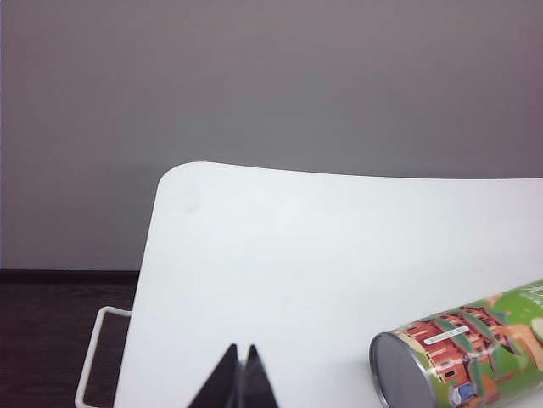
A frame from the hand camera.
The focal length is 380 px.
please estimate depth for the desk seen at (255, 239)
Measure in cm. approx. 38.8 cm
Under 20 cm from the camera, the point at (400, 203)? nope
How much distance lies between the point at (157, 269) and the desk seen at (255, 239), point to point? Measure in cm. approx. 9.8 cm
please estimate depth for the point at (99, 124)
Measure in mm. approx. 797 mm
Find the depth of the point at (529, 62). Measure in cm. approx. 76.0 cm
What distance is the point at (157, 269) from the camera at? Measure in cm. approx. 34.9 cm
